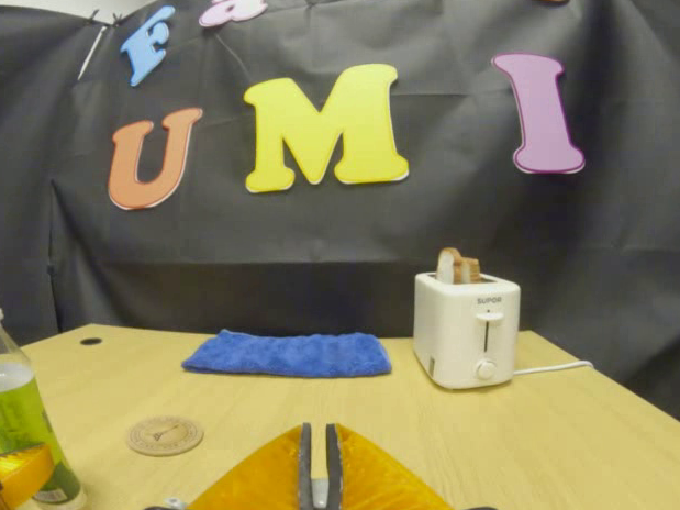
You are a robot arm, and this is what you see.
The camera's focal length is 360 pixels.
**Can you see the round coaster?**
Yep

**Estimate how far from the lens the spot at (497,140) is. [m]**
Close to 0.604 m.

**In three-dimensional space, how far apart are the spot at (471,301) and the white toaster @ (466,329), in m?**
~0.042 m

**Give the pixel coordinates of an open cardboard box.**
I don't see an open cardboard box.

**Point to a blue cloth, then give the depth in m.**
(288,353), 0.578 m

